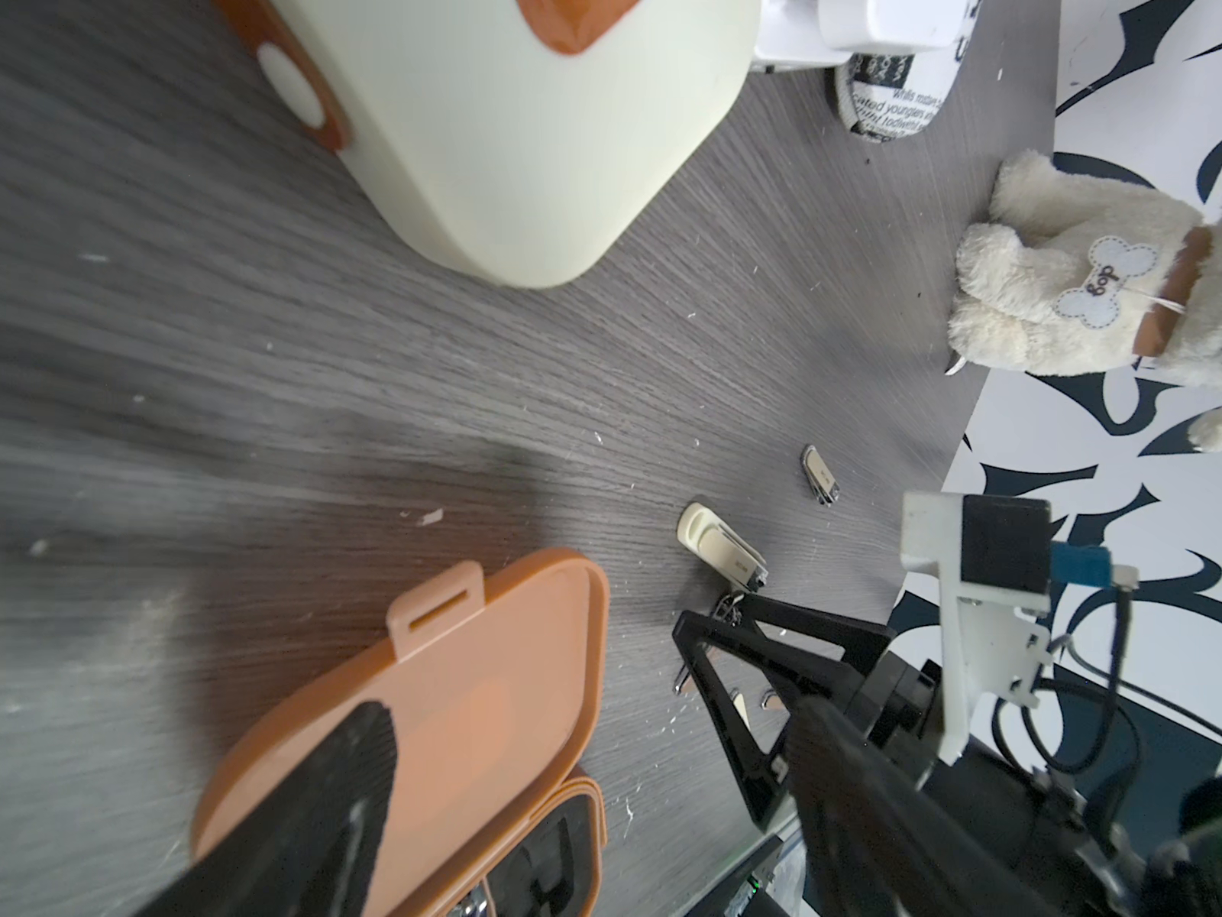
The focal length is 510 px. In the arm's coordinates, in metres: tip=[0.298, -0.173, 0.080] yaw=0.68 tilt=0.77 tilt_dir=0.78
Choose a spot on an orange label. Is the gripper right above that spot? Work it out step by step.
Orange label: at (570, 30)
Where the gripper would land: (476, 631)
Error right in the picture ≈ 0.030 m
Error up in the picture ≈ 0.112 m
Picture right, in the arm's axes = (cos(yaw), sin(yaw)) = (cos(0.68), sin(0.68)) = (0.778, 0.629)
Picture up, in the arm's axes = (-sin(yaw), cos(yaw)) = (-0.629, 0.778)
Move = error right × picture right + error up × picture up = 0.030 × (0.778, 0.629) + 0.112 × (-0.629, 0.778) = (-0.047, 0.106) m
New position = tip + move = (0.298, -0.173) + (-0.047, 0.106) = (0.251, -0.067) m
Length of the move = √((-0.047)² + 0.106²) = 0.116 m
Lined up (within 0.02 m)? 0.116 ≥ 0.02, so no
